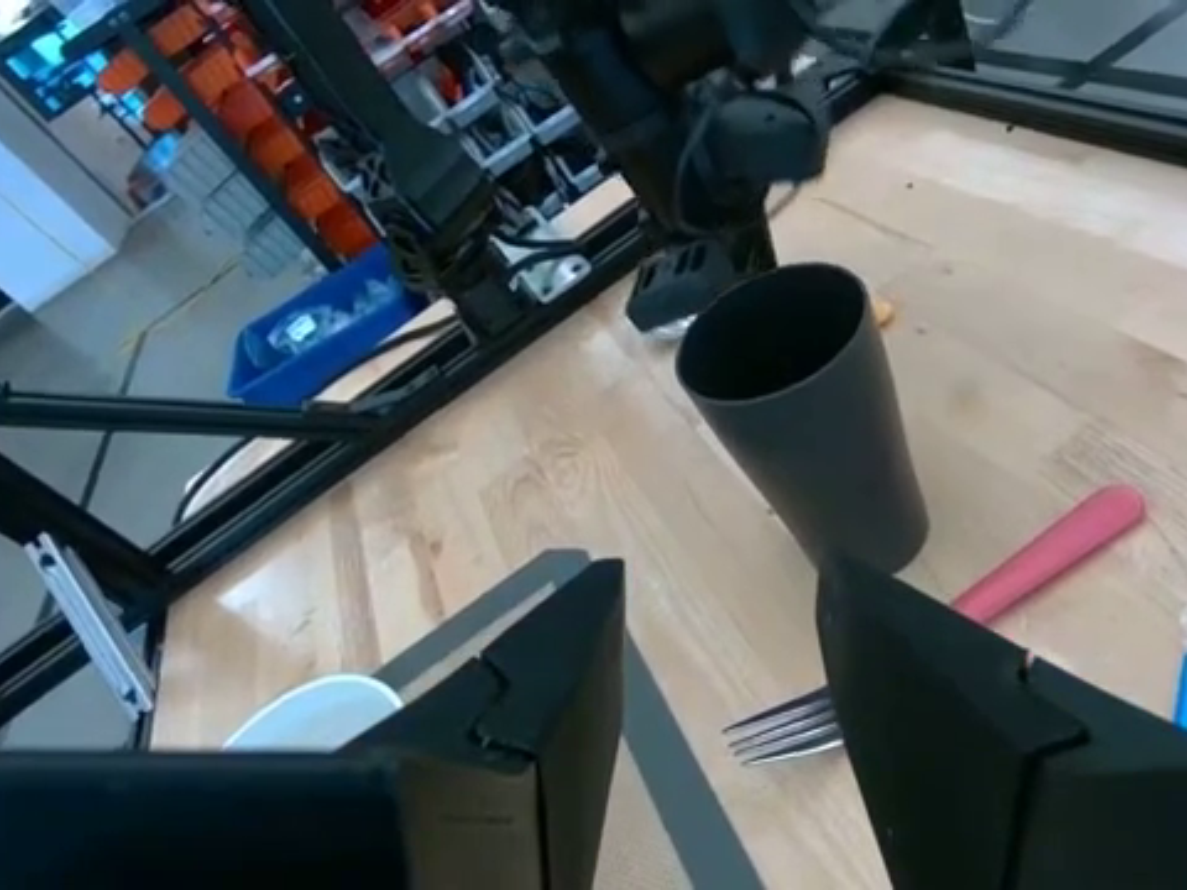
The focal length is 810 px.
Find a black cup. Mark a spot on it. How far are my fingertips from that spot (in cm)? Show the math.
Where the fingertips would meet: pixel (717, 587), depth: about 10.9 cm
Black cup: pixel (799, 456), depth: about 30.1 cm
Forward = object depth - fingertip depth = 30.1 - 10.9 = 19.2 cm
Right of the fingertips: about 4.9 cm
Down from the fingertips: about -1.6 cm
Distance = sqrt(forward^2 + right^2 + down^2) = sqrt(19.2^2 + 4.9^2 + (-1.6)^2) = 19.9 cm
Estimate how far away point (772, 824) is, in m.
0.312
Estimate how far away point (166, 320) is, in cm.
406.8
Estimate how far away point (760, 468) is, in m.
0.317
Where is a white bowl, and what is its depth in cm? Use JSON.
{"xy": [327, 713], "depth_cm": 37.9}
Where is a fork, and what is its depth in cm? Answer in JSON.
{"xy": [795, 730], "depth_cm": 32.6}
